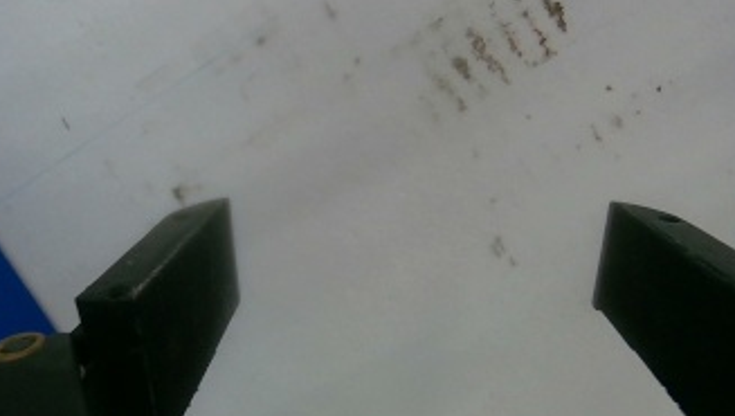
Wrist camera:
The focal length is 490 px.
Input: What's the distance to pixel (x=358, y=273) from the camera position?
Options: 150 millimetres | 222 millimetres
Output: 222 millimetres
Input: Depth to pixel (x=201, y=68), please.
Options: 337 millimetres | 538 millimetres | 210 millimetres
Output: 210 millimetres
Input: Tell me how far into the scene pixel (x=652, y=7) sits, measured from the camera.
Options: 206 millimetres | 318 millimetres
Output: 206 millimetres
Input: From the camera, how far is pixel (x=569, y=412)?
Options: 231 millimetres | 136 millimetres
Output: 231 millimetres
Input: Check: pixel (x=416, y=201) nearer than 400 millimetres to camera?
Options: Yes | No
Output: Yes
